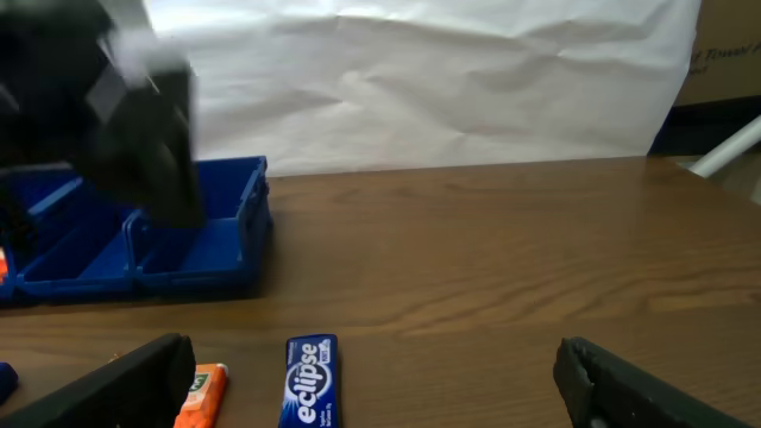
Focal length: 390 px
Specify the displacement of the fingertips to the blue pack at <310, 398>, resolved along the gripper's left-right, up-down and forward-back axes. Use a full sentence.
To touch the blue pack at <310, 398>, the robot must shift its gripper 45 mm left, 146 mm down and 90 mm forward.

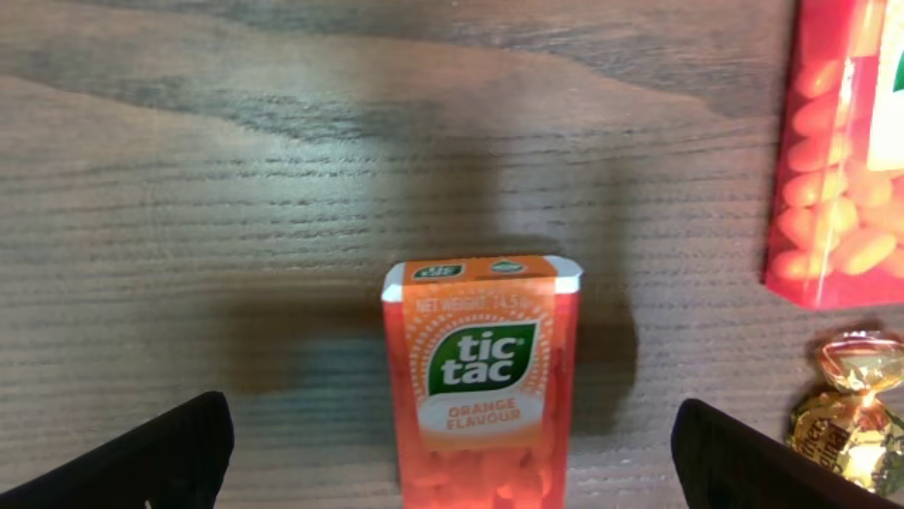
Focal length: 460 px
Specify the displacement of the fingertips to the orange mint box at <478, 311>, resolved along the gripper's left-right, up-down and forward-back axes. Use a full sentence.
To touch the orange mint box, the robot must shift its gripper 6 mm right, 28 mm up and 2 mm forward.

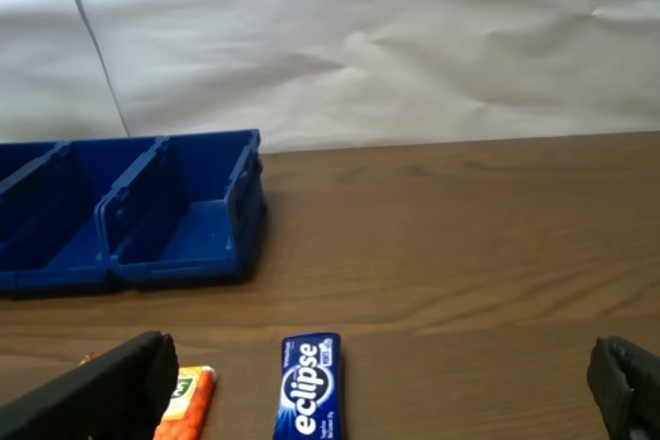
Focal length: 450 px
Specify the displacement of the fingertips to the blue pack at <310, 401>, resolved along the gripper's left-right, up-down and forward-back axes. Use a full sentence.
To touch the blue pack at <310, 401>, the robot must shift its gripper 46 mm left, 146 mm down and 94 mm forward.

